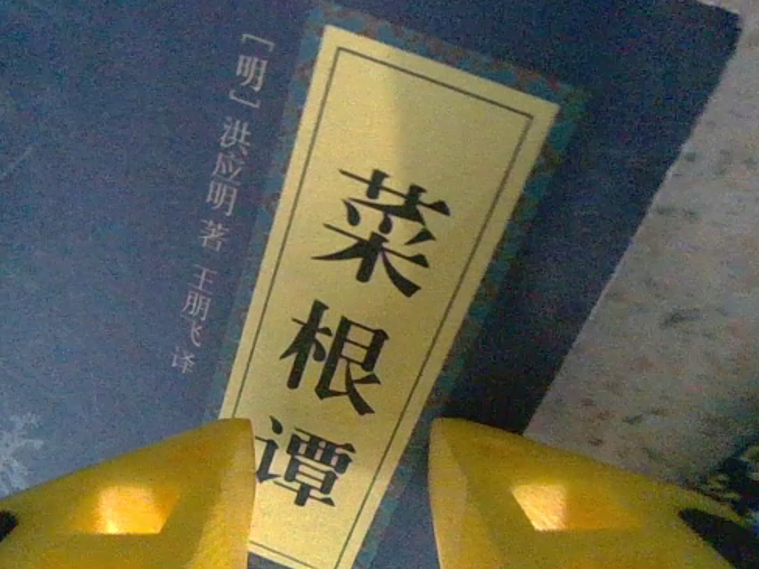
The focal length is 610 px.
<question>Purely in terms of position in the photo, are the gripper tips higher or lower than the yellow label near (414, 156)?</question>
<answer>lower</answer>
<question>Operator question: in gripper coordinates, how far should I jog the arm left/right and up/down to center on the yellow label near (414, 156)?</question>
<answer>9 mm right; 45 mm up</answer>
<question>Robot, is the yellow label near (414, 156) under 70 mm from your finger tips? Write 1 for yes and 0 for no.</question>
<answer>1</answer>
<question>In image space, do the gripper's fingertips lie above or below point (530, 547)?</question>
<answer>above</answer>
